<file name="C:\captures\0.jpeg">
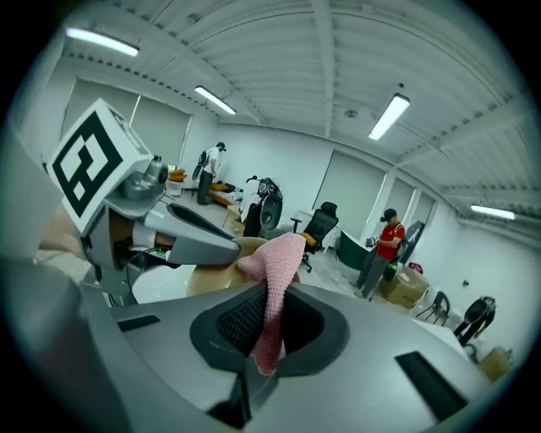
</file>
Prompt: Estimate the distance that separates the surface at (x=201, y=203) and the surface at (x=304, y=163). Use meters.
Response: About 2.98 m apart.

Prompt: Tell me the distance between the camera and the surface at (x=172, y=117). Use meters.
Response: Depth: 2.49 m.

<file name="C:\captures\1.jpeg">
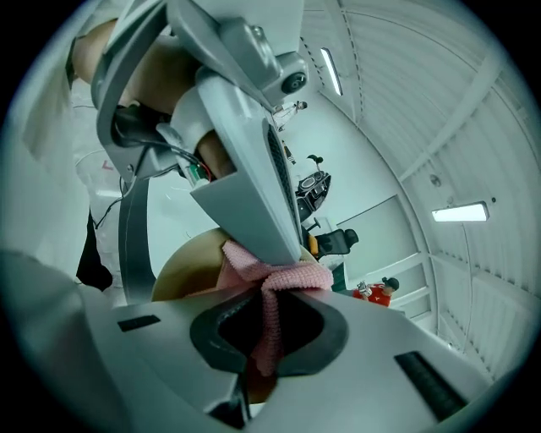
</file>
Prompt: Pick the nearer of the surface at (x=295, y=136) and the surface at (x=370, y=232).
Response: It's the surface at (x=370, y=232).

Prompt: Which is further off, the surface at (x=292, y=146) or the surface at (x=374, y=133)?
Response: the surface at (x=292, y=146)

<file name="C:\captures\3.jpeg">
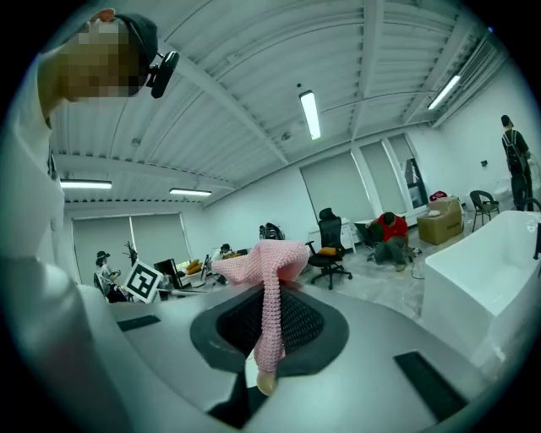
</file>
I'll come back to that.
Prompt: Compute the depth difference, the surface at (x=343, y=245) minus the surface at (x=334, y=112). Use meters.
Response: Roughly 0.74 m farther from the camera.

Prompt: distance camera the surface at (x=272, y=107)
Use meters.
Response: Roughly 1.67 m from the viewpoint.

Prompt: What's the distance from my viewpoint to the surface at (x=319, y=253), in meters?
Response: Roughly 2.04 m.

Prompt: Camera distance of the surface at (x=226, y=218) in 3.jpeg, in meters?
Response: Roughly 4.38 m from the viewpoint.

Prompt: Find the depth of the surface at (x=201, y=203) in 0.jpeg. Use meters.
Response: It's roughly 3.18 m from the lens.

